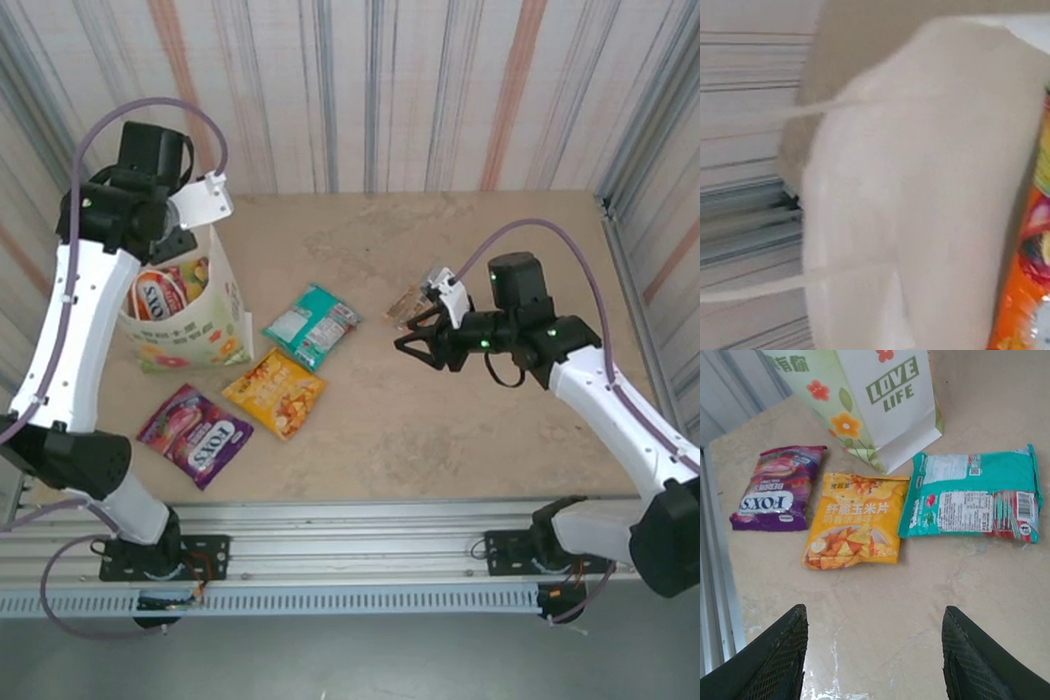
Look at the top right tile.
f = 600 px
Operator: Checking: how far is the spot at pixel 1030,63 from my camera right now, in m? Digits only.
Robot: 0.261
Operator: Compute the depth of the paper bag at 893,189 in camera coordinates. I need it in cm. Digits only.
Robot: 24.8
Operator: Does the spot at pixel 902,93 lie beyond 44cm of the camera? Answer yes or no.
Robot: no
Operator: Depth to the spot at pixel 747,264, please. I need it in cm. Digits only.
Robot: 62.2
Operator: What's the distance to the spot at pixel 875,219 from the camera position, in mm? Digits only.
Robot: 244
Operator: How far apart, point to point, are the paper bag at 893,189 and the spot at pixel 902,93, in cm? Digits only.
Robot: 4.7
